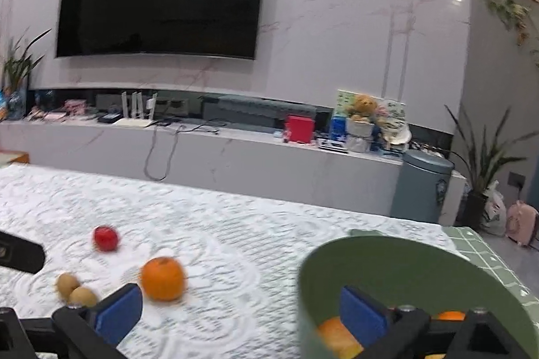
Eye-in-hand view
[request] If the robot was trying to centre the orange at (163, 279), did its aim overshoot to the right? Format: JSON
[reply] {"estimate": "yes"}
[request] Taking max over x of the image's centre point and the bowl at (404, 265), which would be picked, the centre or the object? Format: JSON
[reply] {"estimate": "the object"}
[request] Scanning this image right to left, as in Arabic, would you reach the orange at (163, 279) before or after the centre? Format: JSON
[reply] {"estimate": "after"}
